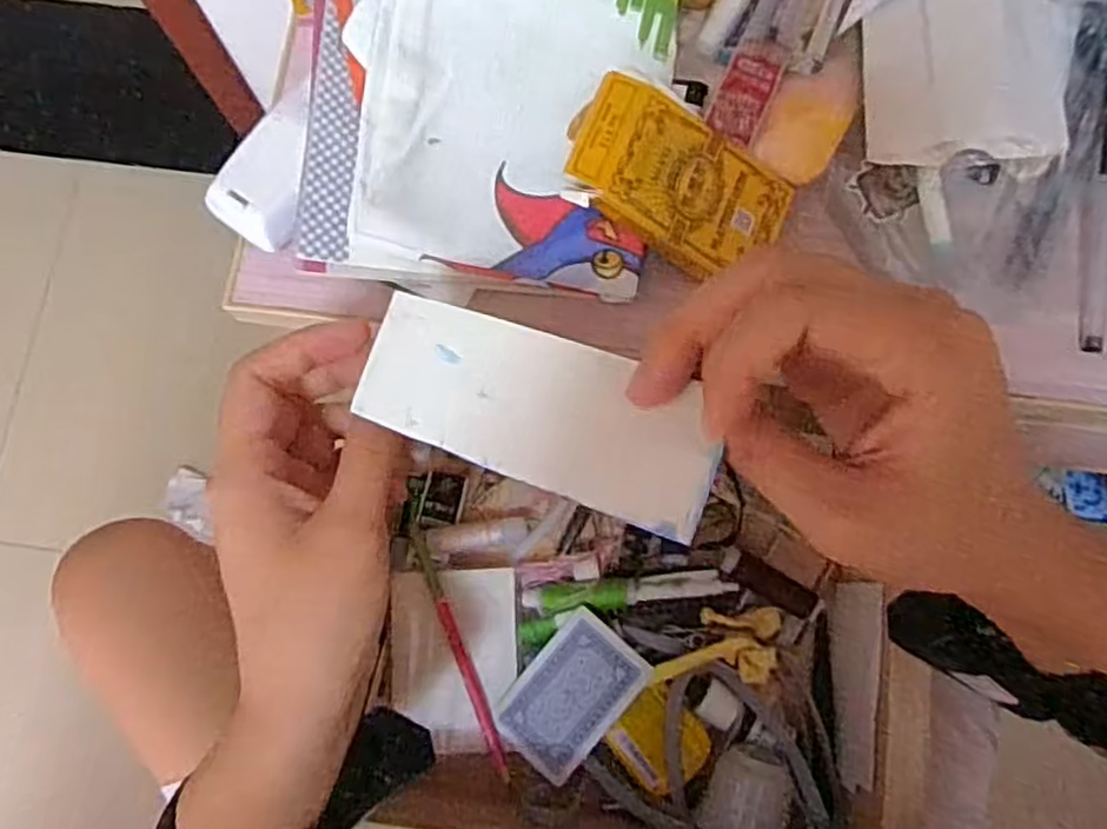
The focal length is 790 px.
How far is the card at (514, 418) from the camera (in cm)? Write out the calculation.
Opposite edges: (372, 344), (715, 473)
Physical span parallel to the image plane: about 12.0 cm
Span in the image = sqrt((715 - 372)^2 + (473 - 344)^2) = 366 px
Distance = focal length * physical span / span in the image = 790 * 12.0 / 366 = 25.9 cm
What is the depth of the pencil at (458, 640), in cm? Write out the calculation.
Opposite edges: (411, 520), (509, 783)
Physical span parallel to the image plane: about 16.3 cm
Span in the image = sqrt((509 - 411)^2 + (783 - 520)^2) = 281 px
Distance = focal length * physical span / span in the image = 790 * 16.3 / 281 = 45.8 cm
